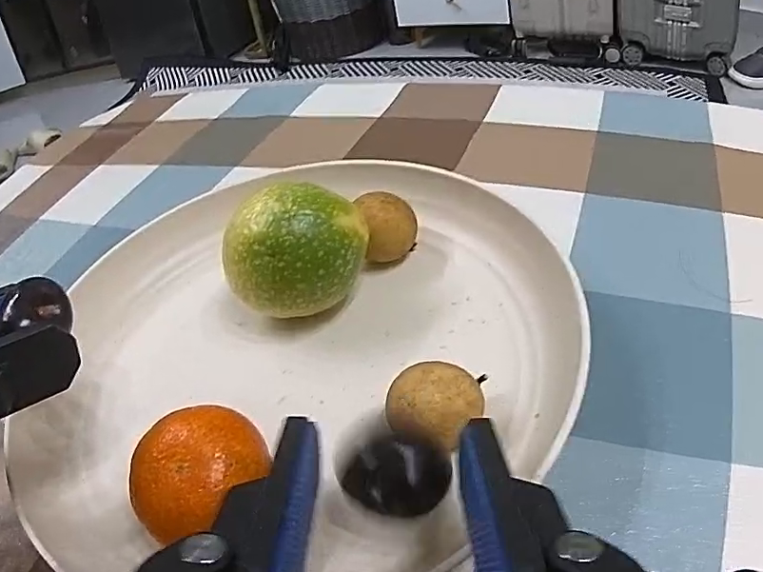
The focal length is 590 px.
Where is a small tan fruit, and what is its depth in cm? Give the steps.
Pixel: (388, 215)
Endpoints: (381, 191), (396, 261)
Apparent size = sqrt((396 - 381)^2 + (261 - 191)^2) = 72 px
True size: about 2.7 cm
Distance from the camera = focal length * true size / apparent size = 590 * 2.7 / 72 = 22.1 cm
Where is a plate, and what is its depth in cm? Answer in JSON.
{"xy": [489, 296], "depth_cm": 20.6}
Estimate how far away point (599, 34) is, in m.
1.43
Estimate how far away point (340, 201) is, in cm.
19.3
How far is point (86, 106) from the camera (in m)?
2.08
